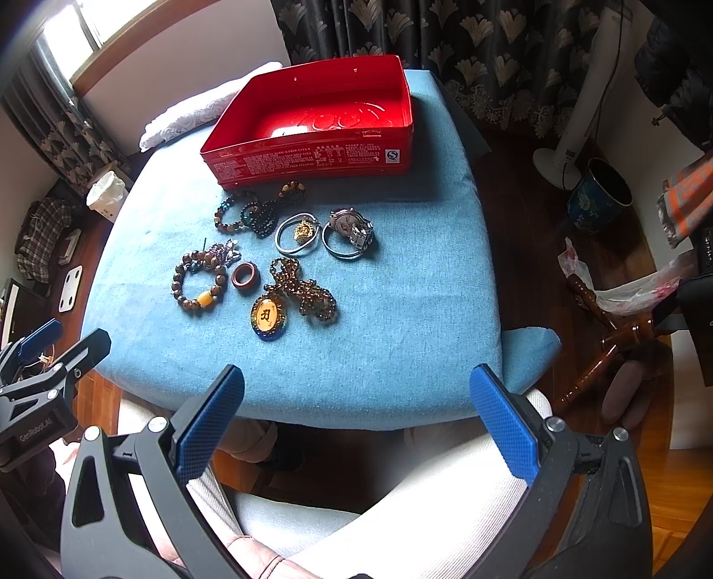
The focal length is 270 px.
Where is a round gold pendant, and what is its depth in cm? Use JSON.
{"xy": [268, 318], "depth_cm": 23.0}
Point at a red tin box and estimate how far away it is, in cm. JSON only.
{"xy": [335, 117], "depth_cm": 34.2}
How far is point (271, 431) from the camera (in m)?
0.520
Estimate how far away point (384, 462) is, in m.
0.597
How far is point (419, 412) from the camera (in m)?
0.197
